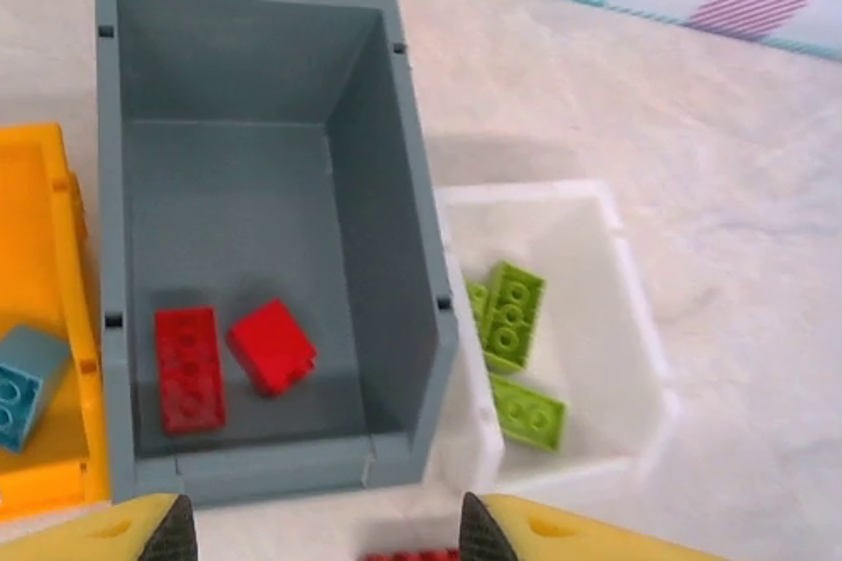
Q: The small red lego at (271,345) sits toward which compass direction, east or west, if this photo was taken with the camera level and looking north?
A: West.
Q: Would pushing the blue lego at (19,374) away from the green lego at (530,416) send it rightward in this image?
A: No.
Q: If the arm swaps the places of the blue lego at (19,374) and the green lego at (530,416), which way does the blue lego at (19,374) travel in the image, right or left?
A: Right.
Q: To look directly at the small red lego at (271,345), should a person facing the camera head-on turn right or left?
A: Right.
